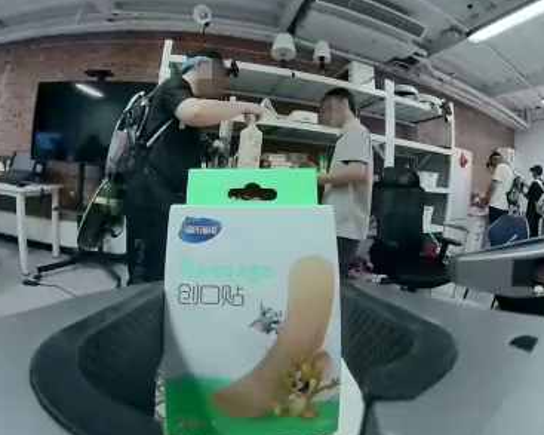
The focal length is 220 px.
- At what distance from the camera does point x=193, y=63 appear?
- About 0.88 m.
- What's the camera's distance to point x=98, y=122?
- About 1.39 m.
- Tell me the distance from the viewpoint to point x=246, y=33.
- About 1.86 m.
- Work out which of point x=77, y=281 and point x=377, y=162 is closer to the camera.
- Point x=77, y=281.
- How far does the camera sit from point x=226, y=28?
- About 1.78 m.
